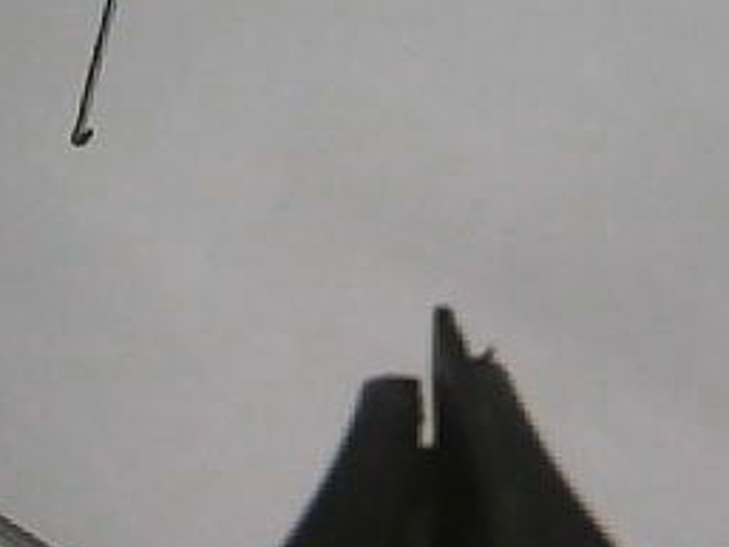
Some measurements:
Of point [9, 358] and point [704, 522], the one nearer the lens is point [704, 522].
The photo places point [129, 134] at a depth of forty-one centimetres.
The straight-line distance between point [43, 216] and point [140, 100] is five centimetres.
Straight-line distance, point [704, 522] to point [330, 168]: thirteen centimetres.
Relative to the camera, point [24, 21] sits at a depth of forty-two centimetres.
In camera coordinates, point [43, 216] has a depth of forty-three centimetres.
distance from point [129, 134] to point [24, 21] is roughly five centimetres
